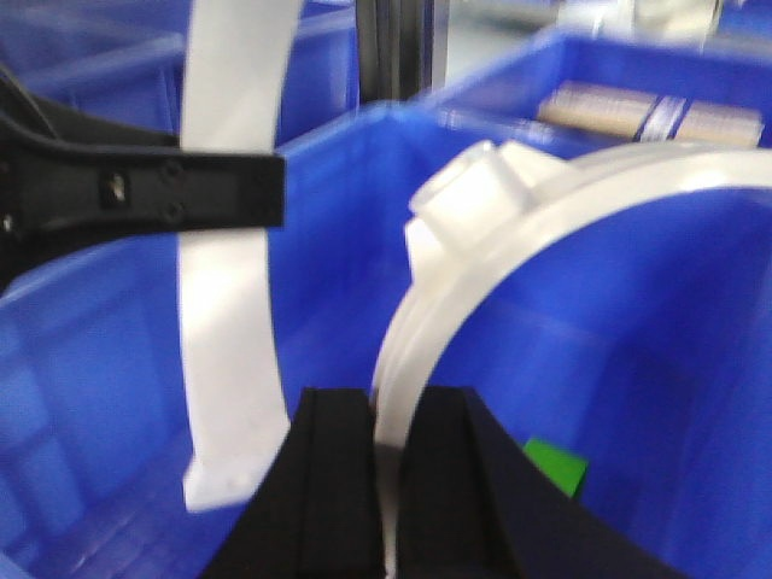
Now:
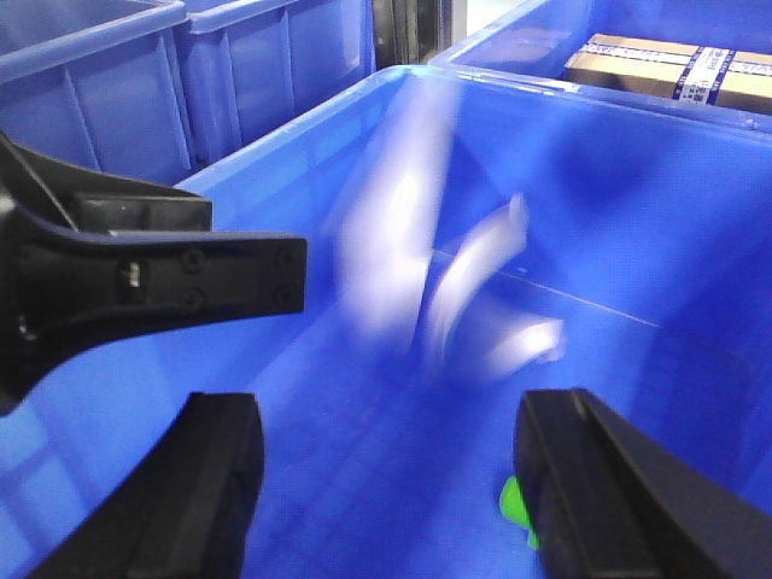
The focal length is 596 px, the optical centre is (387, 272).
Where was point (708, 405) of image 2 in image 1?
[656, 414]
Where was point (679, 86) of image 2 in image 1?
[640, 129]
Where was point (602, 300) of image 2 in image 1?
[564, 320]
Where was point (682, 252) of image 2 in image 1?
[634, 276]
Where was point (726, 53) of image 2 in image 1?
[683, 103]
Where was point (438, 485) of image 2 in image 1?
hidden
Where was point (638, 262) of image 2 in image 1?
[596, 285]
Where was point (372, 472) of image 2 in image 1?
hidden
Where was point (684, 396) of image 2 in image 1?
[635, 406]
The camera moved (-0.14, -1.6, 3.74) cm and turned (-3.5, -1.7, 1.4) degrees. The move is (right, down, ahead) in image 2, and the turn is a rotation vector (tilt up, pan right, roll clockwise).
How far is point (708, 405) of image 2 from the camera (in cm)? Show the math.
Same point in image 1: (656, 414)
Lens distortion: small
With the camera's turn undone = (656, 414) rotated by (3.5, 1.7, -1.4) degrees = (677, 371)
Disparity in y = 371 − 405 = -34 px
Pixels from centre = 371 − 272 = 99 px
Depth = (focal length × move down − pixels from centre × move ahead) ÷ disparity = (596 × (-1.6) − 99 × 3.74) ÷ (-34) = (-953.6 − 370.26) ÷ (-34) = -1323.86 ÷ (-34) = 38.9 cm
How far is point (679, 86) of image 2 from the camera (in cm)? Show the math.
Same point in image 1: (640, 129)
Lens distortion: small
With the camera's turn undone = (640, 129) rotated by (3.5, 1.7, -1.4) degrees = (662, 81)
Disparity in x = 662 − 679 = -17 px
Pixels from centre = 662 − 387 = 275 px
Depth = (focal length × move right − pixels from centre × move ahead) ÷ disparity = (596 × (-0.14) − 275 × 3.74) ÷ (-17) = (-83.44 − 1028.5) ÷ (-17) = -1111.94 ÷ (-17) = 65.4 cm
